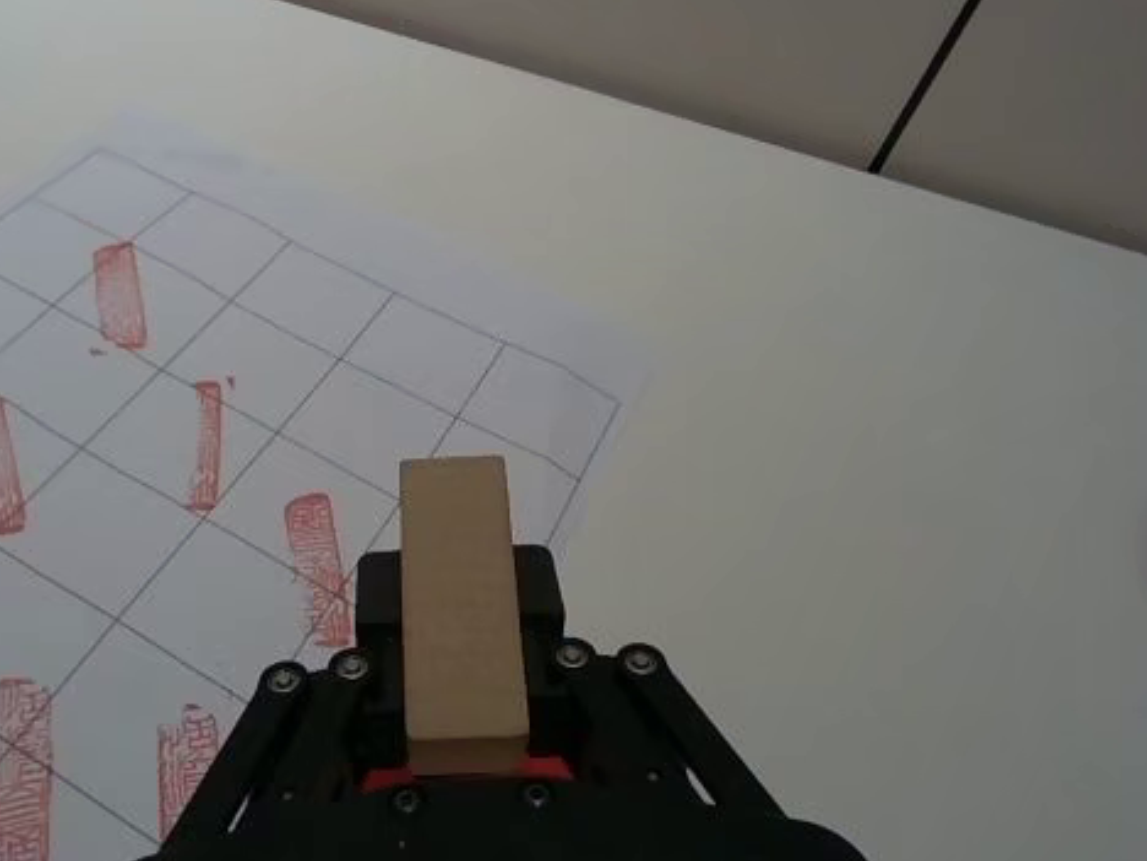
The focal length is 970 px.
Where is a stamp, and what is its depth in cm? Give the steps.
Location: (457, 592)
Opposite edges: (403, 618), (518, 613)
Span in pixels = √((518 - 403)² + (618 - 613)²) = 115 px
Real span ≈ 1.8 cm
Depth = focal length × real span / span in pixels = 970 × 1.8 / 115 = 15.2 cm
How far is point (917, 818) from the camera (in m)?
0.235
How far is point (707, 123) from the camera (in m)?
0.418
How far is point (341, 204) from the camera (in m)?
0.344
